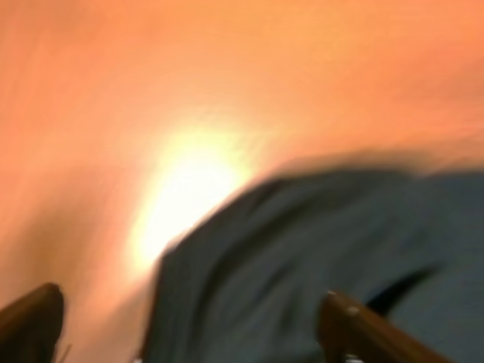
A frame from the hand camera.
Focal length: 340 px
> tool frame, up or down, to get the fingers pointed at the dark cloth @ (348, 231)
down
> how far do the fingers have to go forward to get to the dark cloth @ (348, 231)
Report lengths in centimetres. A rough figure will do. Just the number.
14
